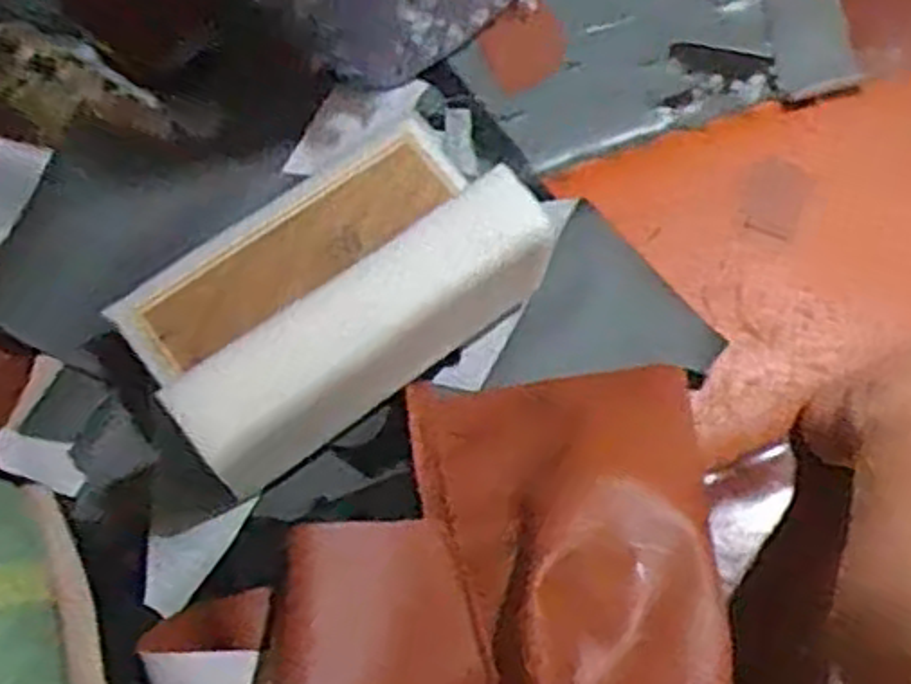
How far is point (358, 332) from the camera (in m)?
0.713
